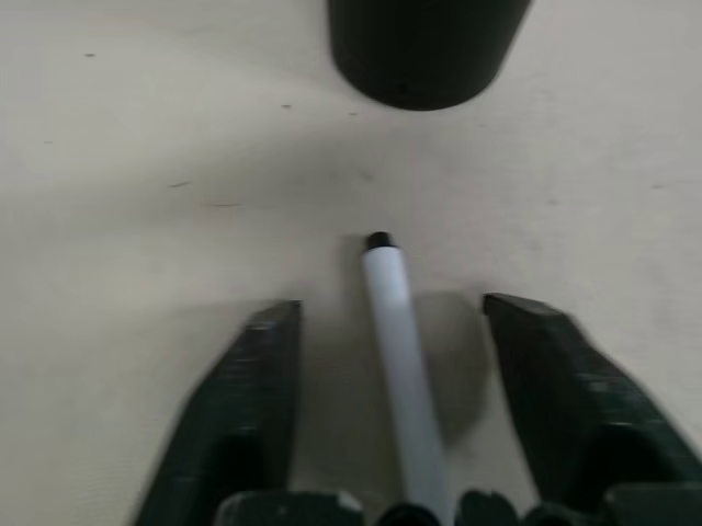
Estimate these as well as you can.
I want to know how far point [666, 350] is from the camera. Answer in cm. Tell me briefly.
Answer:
Point [666, 350] sits 10.7 centimetres from the camera.
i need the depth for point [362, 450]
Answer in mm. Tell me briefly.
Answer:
The distance from the camera to point [362, 450] is 96 millimetres.
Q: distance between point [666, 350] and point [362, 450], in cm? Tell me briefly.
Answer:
The distance of point [666, 350] from point [362, 450] is about 8.0 centimetres.
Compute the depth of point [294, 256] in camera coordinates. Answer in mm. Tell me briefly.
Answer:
Point [294, 256] sits 115 millimetres from the camera.
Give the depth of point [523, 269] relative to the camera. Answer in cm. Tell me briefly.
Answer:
In this image, the depth of point [523, 269] is roughly 11.5 centimetres.
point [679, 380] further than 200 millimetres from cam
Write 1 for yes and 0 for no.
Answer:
0
